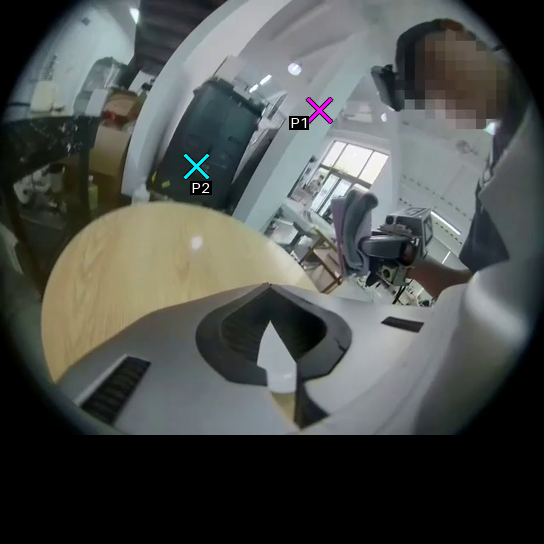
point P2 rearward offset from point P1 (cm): 15.8
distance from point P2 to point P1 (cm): 88.9
